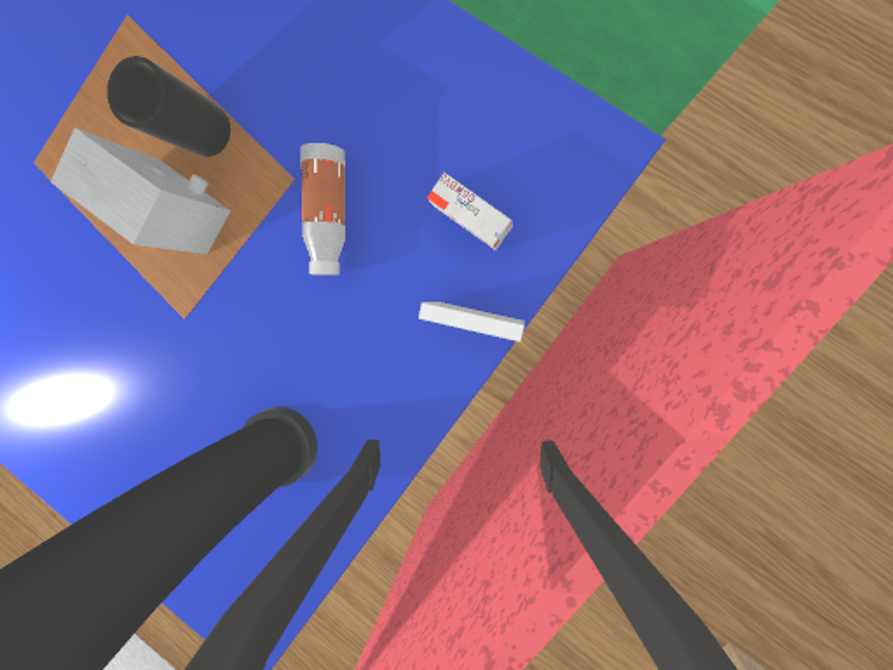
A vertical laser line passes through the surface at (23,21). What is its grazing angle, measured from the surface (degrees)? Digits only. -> 90
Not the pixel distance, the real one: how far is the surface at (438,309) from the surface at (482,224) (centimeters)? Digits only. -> 9
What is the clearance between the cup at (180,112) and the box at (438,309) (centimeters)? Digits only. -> 30
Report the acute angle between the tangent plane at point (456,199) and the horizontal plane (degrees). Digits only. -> 0
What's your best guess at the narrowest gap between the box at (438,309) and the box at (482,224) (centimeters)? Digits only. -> 6
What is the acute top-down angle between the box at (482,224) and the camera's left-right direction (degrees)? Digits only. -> 36
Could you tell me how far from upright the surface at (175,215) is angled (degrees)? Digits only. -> 0
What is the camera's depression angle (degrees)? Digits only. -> 79
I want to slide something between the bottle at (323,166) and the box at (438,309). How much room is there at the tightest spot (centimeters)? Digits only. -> 11
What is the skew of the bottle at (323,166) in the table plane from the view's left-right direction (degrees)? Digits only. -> 89
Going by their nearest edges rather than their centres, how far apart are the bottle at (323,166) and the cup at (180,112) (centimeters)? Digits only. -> 10
